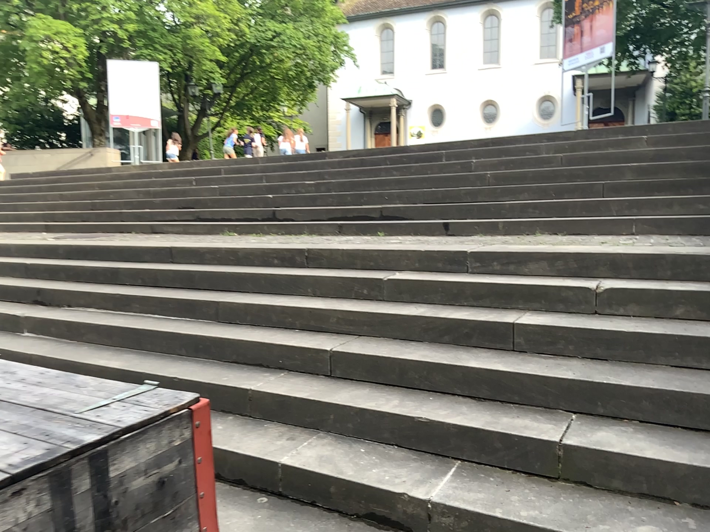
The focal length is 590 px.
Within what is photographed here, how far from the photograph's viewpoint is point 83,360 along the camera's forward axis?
368cm

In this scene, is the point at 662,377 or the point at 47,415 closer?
the point at 47,415

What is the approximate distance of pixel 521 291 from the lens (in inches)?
125

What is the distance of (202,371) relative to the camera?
3.17 m

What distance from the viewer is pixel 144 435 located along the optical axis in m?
1.42

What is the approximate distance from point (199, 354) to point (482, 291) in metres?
1.63

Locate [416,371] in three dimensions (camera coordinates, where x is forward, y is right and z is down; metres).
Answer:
(2.81, 0.32, 0.50)

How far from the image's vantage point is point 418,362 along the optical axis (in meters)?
2.85

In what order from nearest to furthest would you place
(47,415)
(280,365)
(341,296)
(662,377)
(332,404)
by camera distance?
(47,415) → (662,377) → (332,404) → (280,365) → (341,296)

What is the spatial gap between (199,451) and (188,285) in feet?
9.24

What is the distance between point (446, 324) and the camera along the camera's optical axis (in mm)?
3084

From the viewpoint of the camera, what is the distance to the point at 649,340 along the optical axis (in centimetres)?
255

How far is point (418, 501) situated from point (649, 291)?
1579mm

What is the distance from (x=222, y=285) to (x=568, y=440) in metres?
2.64

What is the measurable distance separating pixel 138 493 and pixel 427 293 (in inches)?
87.8

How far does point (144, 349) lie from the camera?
3.57 m

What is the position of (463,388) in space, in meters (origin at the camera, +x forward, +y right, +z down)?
(2.63, 0.51, 0.54)

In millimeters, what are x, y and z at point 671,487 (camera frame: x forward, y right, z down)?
(2014, 1096, 754)

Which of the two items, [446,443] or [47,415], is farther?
[446,443]

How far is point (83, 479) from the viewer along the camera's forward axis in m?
1.28

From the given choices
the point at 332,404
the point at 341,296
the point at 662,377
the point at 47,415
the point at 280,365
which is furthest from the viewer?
the point at 341,296

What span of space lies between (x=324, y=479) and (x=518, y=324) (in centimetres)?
123

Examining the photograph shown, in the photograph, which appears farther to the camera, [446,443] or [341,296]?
[341,296]
